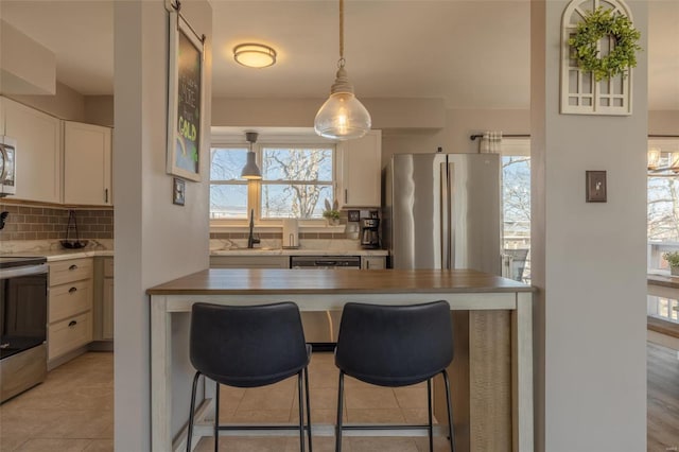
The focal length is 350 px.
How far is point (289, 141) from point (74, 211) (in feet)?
8.15

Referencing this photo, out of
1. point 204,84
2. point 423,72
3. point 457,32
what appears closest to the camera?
point 204,84

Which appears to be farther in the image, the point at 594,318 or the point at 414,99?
the point at 414,99

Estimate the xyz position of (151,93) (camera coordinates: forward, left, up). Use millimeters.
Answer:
(1521, 819, 575)

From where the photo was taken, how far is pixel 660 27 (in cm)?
251

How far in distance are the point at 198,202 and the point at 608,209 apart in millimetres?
2117

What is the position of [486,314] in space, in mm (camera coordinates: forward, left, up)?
(1610, -677, -408)

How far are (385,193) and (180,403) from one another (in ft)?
9.18

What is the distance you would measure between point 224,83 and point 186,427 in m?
2.95

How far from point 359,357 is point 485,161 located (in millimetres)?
2719

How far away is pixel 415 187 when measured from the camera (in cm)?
341

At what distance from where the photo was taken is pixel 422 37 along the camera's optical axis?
2.65m

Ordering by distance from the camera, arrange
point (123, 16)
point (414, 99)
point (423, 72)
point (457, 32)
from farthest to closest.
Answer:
point (414, 99) > point (423, 72) > point (457, 32) > point (123, 16)

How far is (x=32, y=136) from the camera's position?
3.04 m

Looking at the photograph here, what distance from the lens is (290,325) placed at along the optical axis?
1356 millimetres

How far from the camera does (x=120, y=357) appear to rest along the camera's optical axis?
1450 millimetres

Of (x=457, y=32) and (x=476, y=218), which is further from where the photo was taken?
(x=476, y=218)

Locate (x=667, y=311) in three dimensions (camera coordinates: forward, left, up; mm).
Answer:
(3875, -3640, -947)

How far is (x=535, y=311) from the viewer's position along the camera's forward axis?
5.11 feet

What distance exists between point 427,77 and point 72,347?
4.04 metres

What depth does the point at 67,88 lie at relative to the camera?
11.6 ft

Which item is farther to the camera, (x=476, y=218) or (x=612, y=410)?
(x=476, y=218)

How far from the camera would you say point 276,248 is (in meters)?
4.07
